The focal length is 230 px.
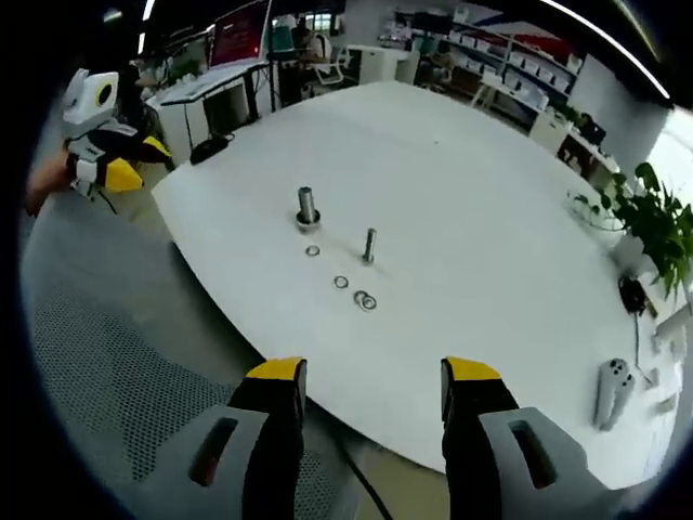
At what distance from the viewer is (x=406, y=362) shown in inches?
9.24

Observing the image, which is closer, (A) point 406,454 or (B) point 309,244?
(A) point 406,454

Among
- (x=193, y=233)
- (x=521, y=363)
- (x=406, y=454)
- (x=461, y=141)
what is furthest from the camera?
(x=461, y=141)

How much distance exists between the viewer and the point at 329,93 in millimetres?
700

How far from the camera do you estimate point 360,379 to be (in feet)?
0.724

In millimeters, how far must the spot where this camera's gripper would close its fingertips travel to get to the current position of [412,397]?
132

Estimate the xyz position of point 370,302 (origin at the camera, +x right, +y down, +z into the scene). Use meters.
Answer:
(0.008, 0.051, 0.271)

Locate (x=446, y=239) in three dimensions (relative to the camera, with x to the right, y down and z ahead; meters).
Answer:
(0.126, -0.031, 0.336)

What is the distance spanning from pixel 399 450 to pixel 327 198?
365mm

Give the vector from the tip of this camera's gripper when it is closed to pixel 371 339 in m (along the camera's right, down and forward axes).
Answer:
(-0.003, 0.034, 0.119)

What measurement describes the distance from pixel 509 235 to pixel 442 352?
0.851ft

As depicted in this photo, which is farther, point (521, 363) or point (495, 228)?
point (495, 228)

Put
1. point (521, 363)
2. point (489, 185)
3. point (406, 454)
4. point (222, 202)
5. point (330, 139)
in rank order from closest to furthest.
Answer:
point (406, 454), point (521, 363), point (222, 202), point (489, 185), point (330, 139)

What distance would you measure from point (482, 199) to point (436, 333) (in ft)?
0.969

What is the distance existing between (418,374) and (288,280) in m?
0.192

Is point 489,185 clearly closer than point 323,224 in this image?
No

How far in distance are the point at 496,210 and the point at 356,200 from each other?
10.79 inches

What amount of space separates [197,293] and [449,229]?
39.9cm

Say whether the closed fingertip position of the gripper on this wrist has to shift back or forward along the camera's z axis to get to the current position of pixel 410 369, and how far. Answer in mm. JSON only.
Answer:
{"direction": "forward", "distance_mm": 102}

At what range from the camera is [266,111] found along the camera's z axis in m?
1.769

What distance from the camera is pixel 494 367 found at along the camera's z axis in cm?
23.2

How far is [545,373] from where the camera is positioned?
0.223 meters

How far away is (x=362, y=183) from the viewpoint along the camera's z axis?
1.284 ft

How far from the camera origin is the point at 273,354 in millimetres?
226

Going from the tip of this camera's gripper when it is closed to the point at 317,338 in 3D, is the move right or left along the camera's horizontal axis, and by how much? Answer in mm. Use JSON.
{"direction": "left", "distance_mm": 63}

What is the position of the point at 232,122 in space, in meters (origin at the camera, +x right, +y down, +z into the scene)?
(-1.321, -1.371, 1.706)

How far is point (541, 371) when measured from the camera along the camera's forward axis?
0.225 meters
